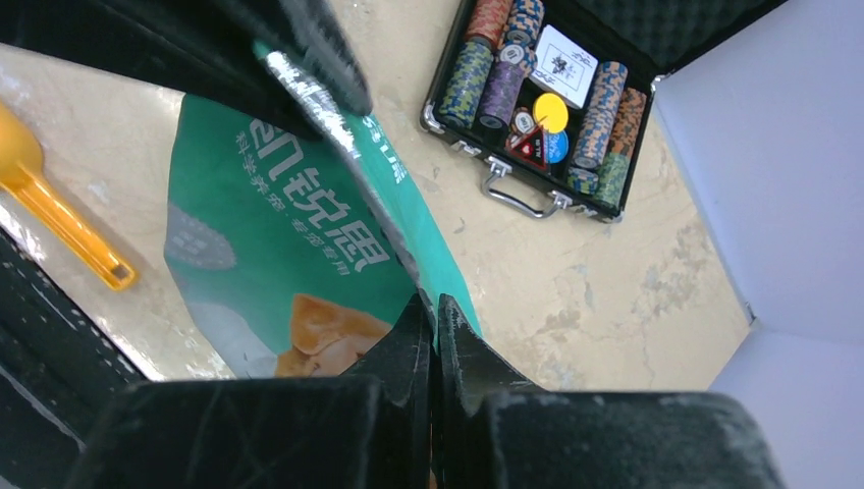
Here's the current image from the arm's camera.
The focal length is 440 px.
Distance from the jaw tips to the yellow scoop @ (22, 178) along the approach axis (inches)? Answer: 7.6
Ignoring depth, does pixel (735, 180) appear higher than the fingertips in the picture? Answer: yes
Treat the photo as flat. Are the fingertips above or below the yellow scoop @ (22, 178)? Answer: below
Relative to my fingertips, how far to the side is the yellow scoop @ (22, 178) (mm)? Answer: left by 324
